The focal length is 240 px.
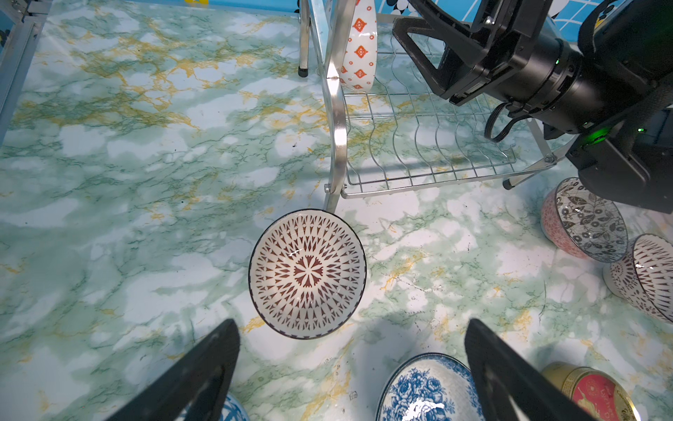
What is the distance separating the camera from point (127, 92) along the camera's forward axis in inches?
12.63

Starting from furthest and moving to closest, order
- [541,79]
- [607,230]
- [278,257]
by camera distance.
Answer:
[607,230]
[278,257]
[541,79]

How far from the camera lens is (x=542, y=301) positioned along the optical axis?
339mm

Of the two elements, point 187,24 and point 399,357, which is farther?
point 187,24

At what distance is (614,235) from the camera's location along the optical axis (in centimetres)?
35.1

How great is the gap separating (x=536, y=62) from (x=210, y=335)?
276mm

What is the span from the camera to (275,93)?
36.8 cm

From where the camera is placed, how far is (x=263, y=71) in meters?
0.38

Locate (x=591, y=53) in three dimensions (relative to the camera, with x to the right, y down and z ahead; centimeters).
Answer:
(20.1, -11.1, 19.3)

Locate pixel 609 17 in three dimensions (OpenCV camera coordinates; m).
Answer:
(0.209, -0.135, 0.187)

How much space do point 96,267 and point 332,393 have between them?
0.28 meters

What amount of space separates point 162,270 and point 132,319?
0.154 ft

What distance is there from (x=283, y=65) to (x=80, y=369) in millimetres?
420

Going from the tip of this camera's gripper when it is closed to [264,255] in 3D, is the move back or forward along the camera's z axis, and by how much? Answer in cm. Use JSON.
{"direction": "forward", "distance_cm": 14.9}

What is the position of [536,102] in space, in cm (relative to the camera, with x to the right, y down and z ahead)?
(17.0, -7.9, 21.1)

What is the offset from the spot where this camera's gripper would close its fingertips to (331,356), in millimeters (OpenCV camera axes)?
(-18, 115, 167)

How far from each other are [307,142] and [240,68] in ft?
0.53

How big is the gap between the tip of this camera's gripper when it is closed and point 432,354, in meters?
0.19

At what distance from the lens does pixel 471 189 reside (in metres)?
0.38

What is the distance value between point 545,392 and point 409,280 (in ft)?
0.84

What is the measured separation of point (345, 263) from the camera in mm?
269

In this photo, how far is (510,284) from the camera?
338mm

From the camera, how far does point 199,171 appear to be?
303 mm

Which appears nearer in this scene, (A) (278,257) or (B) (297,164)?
(A) (278,257)

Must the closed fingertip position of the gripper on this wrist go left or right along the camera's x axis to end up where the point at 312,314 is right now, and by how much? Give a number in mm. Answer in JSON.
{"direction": "left", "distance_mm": 37}

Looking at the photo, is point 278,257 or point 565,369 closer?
point 278,257

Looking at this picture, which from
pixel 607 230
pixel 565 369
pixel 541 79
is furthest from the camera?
pixel 607 230
